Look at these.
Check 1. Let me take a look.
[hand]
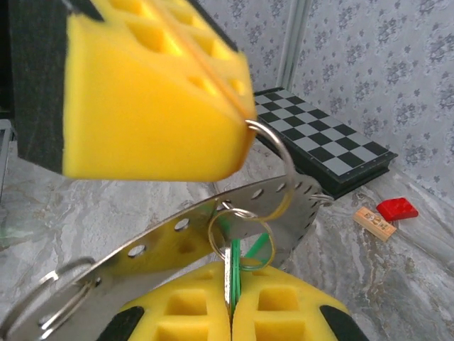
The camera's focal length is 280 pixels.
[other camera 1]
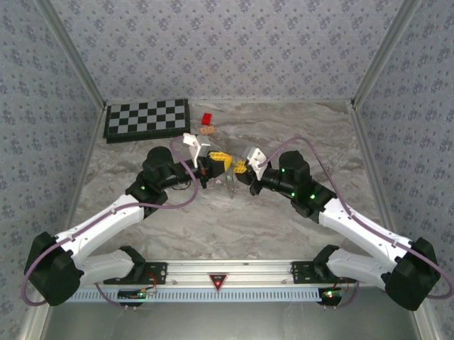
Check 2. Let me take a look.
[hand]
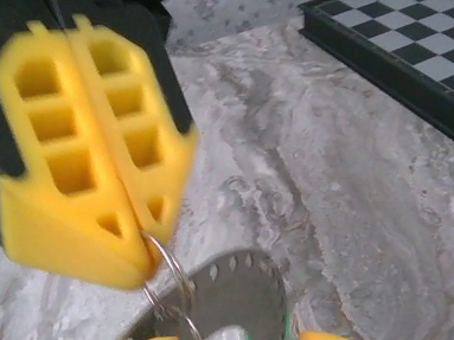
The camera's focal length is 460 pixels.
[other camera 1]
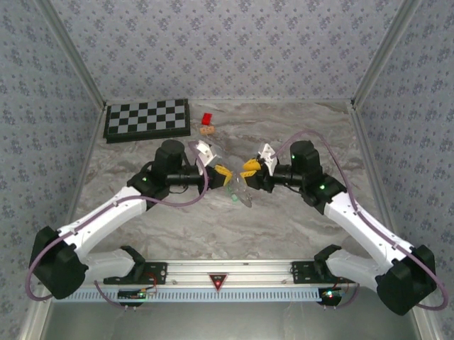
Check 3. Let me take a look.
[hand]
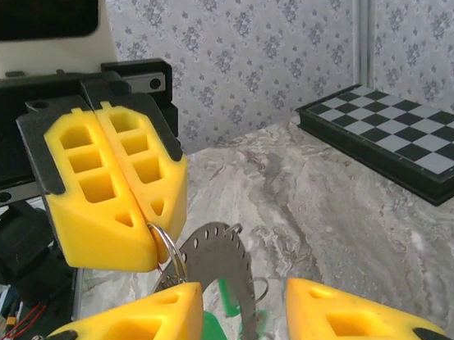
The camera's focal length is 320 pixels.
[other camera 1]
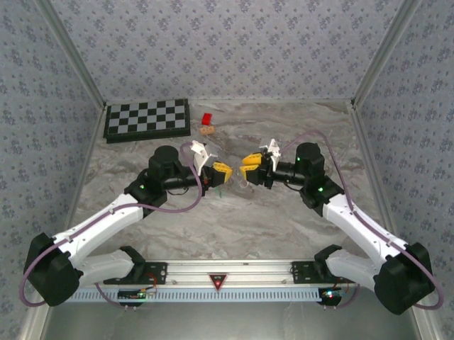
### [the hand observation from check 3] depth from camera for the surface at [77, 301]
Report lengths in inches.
18

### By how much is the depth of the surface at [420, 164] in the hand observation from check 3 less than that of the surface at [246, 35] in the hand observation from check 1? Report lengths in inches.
10

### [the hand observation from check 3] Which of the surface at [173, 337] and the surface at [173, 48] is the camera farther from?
surface at [173, 48]

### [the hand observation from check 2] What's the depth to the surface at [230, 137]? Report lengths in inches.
21

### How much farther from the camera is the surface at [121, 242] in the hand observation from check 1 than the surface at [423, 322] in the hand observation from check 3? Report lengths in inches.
13

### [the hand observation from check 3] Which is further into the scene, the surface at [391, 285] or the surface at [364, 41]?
surface at [364, 41]

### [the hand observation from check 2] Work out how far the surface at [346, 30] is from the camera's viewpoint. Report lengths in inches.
24

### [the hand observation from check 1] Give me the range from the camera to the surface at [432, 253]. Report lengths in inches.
17

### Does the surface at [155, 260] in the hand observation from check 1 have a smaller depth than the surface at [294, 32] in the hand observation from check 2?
Yes

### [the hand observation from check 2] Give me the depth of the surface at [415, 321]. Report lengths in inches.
14

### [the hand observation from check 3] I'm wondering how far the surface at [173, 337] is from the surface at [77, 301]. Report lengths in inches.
18

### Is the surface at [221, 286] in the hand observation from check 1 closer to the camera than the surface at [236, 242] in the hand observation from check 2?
Yes

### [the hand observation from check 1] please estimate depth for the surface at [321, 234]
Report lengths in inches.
17

